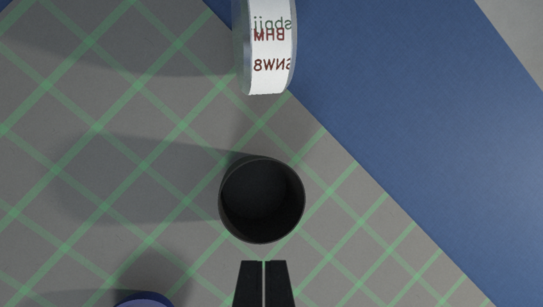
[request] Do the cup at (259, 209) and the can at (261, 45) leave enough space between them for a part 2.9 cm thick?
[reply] yes
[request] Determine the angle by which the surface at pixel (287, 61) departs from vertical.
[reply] approx. 55 deg
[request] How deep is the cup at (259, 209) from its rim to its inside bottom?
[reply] approx. 4.5 cm
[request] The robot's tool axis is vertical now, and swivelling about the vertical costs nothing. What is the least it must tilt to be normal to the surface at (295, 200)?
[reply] approx. 85 deg
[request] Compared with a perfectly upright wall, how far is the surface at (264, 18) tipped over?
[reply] approx. 88 deg
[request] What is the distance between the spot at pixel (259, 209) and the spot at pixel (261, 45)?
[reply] approx. 15.3 cm
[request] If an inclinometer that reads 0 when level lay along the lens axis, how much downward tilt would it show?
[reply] approx. 76 deg
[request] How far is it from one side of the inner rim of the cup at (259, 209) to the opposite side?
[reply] approx. 6.7 cm
